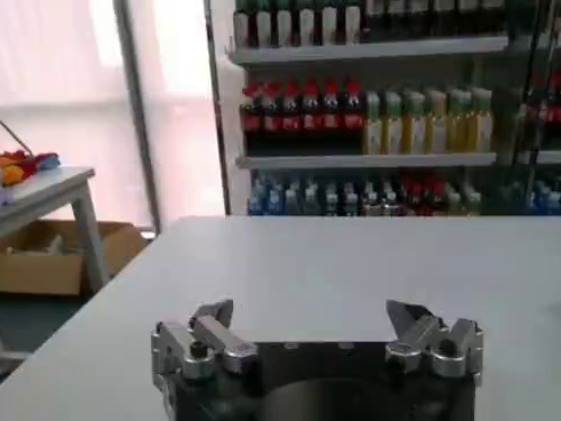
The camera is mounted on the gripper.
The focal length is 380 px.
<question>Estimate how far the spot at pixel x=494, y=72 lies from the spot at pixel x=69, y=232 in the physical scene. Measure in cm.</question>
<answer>226.6 centimetres</answer>
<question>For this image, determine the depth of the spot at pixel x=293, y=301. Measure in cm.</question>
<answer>39.9 centimetres</answer>
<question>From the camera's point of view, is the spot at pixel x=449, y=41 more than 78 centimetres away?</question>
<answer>yes</answer>
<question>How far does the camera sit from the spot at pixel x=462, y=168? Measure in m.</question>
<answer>1.454 metres</answer>
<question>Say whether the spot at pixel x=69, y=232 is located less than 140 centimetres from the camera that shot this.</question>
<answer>no</answer>
